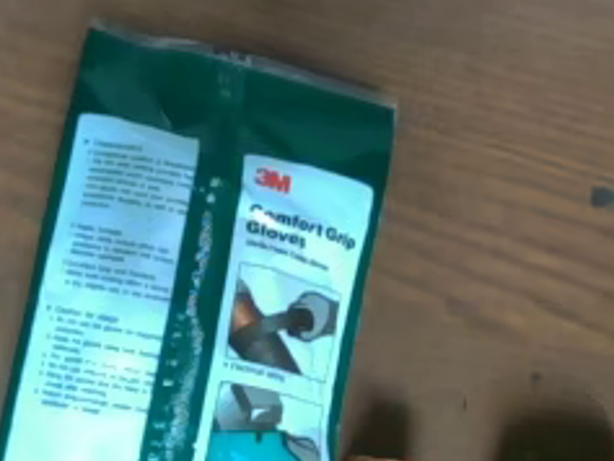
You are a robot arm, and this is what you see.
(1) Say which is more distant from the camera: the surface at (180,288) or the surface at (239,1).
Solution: The surface at (239,1)
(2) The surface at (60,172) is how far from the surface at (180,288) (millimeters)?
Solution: 67mm
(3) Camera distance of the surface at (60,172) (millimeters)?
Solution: 328mm
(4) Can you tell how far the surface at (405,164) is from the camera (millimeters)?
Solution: 413mm
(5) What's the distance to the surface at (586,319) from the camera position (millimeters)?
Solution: 420mm
